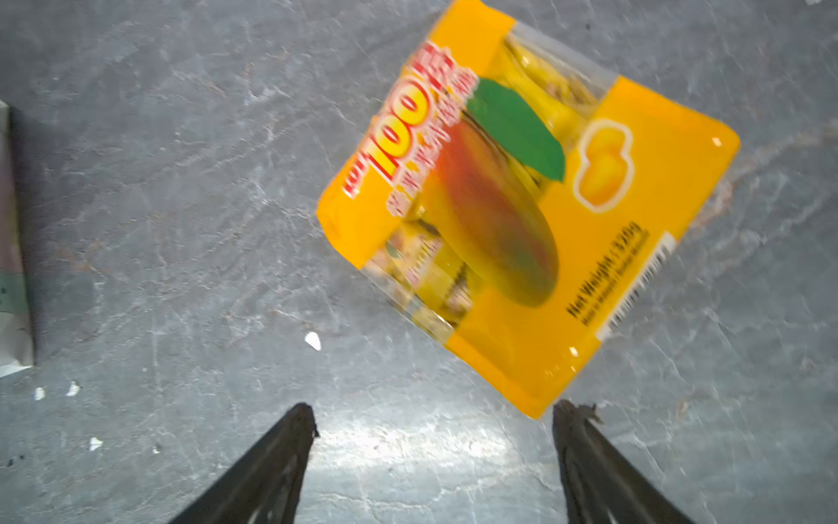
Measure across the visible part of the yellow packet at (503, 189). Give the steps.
Actual span ≈ 13.9 cm
Opposite edges: (381, 109), (647, 283)
Apparent span = √((647 - 381)² + (283 - 109)²) = 318 px
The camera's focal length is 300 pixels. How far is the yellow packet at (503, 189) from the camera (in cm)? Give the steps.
Distance from the camera = focal length × actual span / apparent span = 300 × 13.9 / 318 = 13.1 cm
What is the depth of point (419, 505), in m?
0.181
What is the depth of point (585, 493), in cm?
7.9
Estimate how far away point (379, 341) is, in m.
0.193
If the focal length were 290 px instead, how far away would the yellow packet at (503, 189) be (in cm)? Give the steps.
Distance from the camera = focal length × actual span / apparent span = 290 × 13.9 / 318 = 12.7 cm
